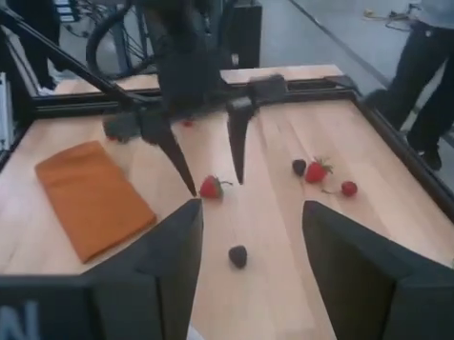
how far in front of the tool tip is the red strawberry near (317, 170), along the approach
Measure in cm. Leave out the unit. 37.4
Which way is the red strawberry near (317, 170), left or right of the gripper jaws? right
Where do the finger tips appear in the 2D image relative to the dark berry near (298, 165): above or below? below
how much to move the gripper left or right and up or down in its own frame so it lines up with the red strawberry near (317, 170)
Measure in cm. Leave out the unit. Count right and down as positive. 14.0, 12.1
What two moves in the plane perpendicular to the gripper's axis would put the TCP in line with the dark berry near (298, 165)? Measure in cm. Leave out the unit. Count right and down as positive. 11.4, 11.9
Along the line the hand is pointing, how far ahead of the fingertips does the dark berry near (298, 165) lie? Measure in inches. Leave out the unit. 15.6
